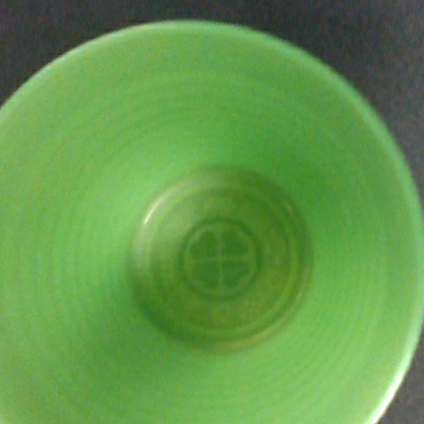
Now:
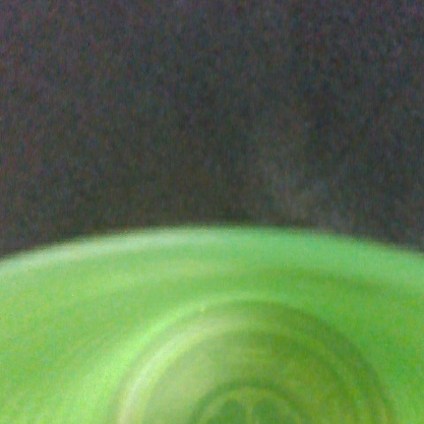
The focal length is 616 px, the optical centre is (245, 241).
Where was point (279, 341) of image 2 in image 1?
[236, 193]
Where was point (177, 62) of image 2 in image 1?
[166, 16]
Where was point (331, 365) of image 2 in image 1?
[270, 207]
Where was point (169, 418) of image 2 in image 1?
[167, 244]
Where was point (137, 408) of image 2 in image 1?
[147, 237]
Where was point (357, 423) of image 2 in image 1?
[287, 243]
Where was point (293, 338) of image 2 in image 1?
[245, 190]
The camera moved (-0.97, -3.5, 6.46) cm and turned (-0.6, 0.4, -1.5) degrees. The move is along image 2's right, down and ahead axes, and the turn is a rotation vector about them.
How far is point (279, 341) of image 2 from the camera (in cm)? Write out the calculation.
Match in image 1: (236, 193)
Lens distortion: small
Corrected for the turn = (236, 193) rotated by (0.6, -0.4, 1.5) degrees = (233, 186)
Parallax in y = 186 - 341 = -155 px
Pixels from centre = 186 - 241 = -55 px
Depth = (focal length × move down - pixels from centre × move ahead) / parallax = (616 × (-3.5) - (-55) × 6.46) / (-155) = (-2156 - (-355.3)) / (-155) = -1800.7 / (-155) = 11.6 cm
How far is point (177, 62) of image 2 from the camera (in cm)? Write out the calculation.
Match in image 1: (166, 16)
Lens distortion: small
Corrected for the turn = (166, 16) rotated by (0.6, -0.4, 1.5) degrees = (167, 6)
Parallax in y = 6 - 62 = -56 px
Pixels from centre = 6 - 241 = -235 px
Depth = (focal length × move down - pixels from centre × move ahead) / parallax = (616 × (-3.5) - (-235) × 6.46) / (-56) = (-2156 - (-1518.1)) / (-56) = -637.9 / (-56) = 11.4 cm
